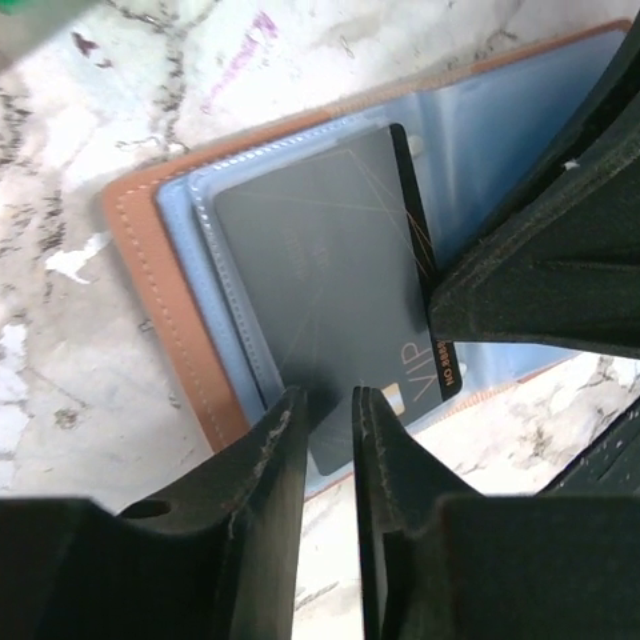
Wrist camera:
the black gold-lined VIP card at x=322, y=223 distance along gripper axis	1.2 inches
